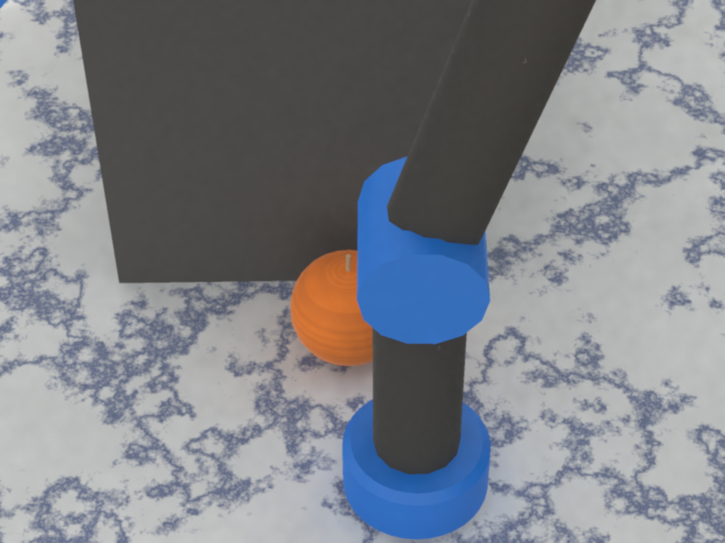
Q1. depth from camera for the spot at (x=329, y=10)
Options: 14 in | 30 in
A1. 30 in

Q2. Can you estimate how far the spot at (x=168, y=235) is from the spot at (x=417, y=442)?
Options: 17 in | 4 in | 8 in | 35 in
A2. 8 in

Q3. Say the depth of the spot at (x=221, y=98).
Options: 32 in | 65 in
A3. 32 in

